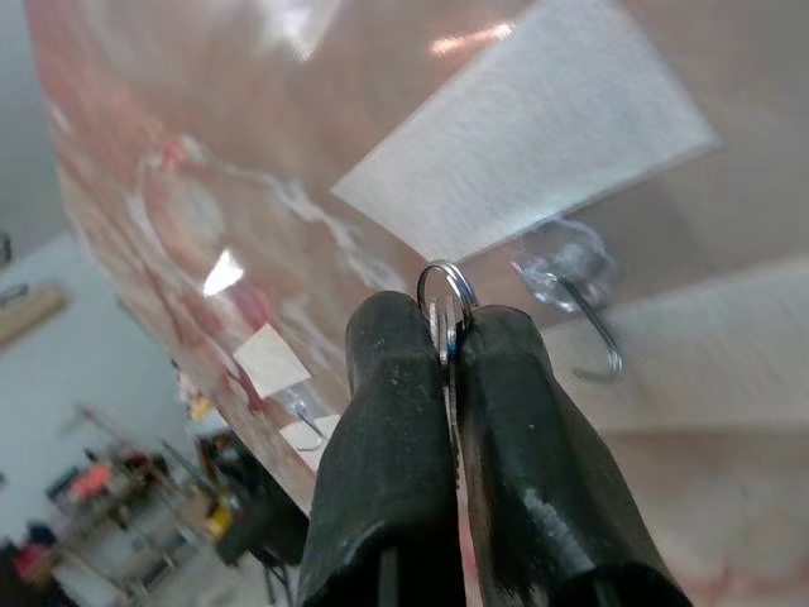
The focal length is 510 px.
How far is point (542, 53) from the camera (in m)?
0.088
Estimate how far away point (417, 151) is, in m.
0.120
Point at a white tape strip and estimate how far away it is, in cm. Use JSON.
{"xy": [531, 141], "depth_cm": 9.9}
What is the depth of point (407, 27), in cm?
10.3
